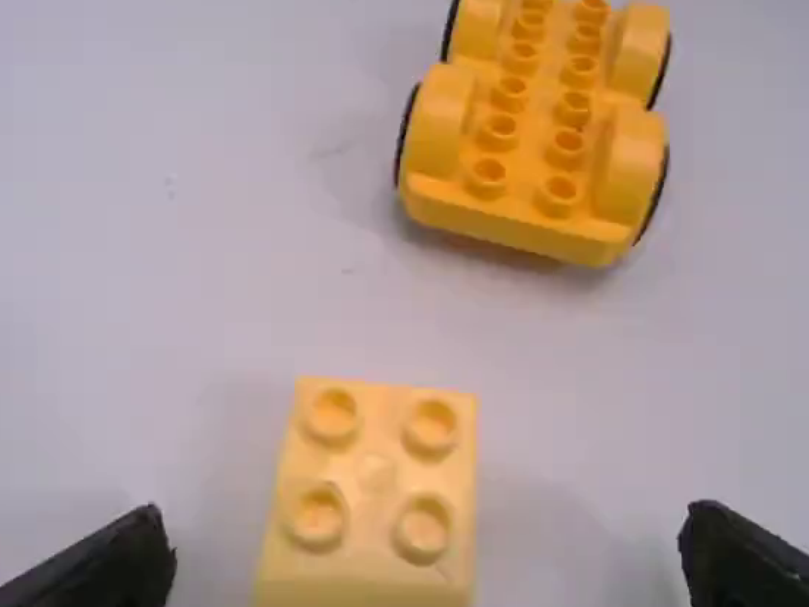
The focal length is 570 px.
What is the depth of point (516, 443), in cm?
11.8
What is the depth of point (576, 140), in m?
0.136
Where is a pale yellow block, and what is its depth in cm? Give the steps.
Pixel: (364, 585)
Endpoints: (268, 525), (473, 534)
Apparent size = √((473 - 268)² + (534 - 525)²) = 205 px
Real size ≈ 3.0 cm
Depth = focal length × real size / apparent size = 570 × 3.0 / 205 = 8.3 cm
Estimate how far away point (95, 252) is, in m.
0.134
